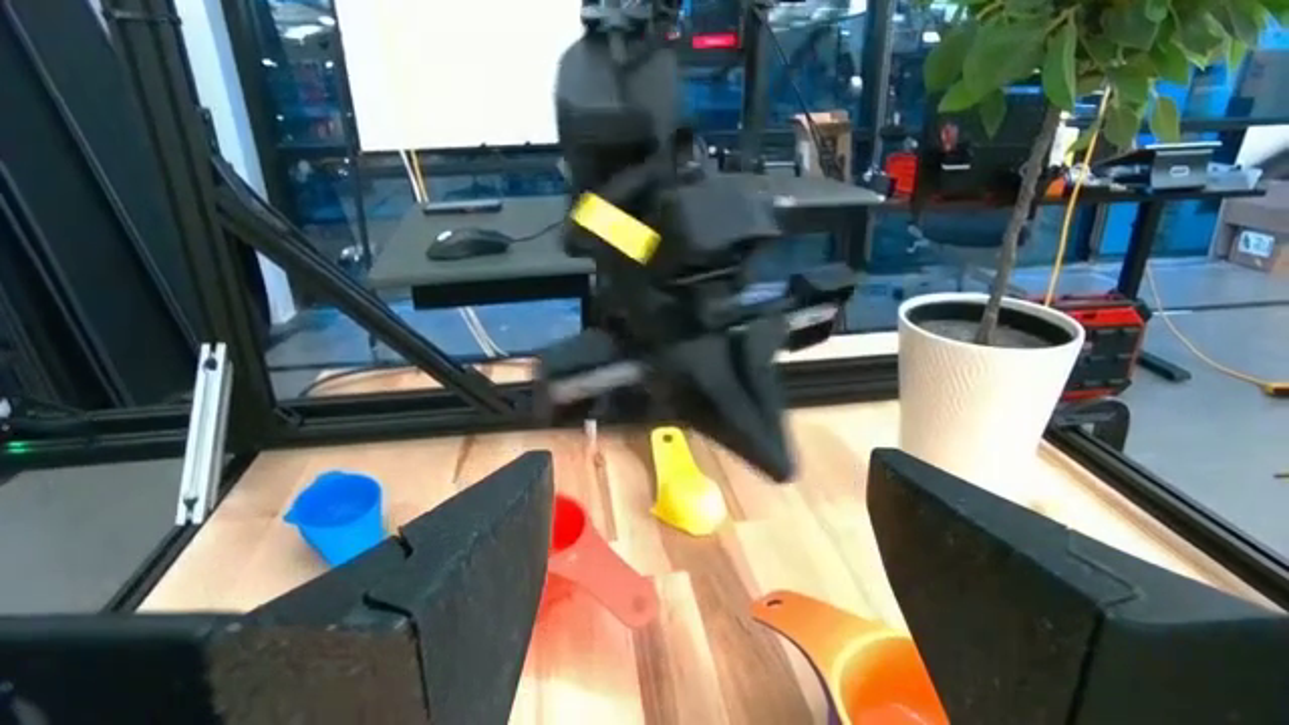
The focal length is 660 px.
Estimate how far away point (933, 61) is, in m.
0.420
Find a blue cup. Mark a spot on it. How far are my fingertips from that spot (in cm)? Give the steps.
Where the fingertips would meet: pixel (720, 473), depth ≈ 10.9 cm
Blue cup: pixel (333, 512), depth ≈ 48.1 cm
Ahead = object depth - fingertip depth = 48.1 - 10.9 = 37.2 cm
Right of the fingertips ≈ -25.1 cm
Down from the fingertips ≈ 9.3 cm
Total distance = sqrt(ahead^2 + right^2 + down^2) = sqrt(37.2^2 + (-25.1)^2 + 9.3^2) = 45.8 cm
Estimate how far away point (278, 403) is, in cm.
62.9
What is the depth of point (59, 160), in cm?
213.3
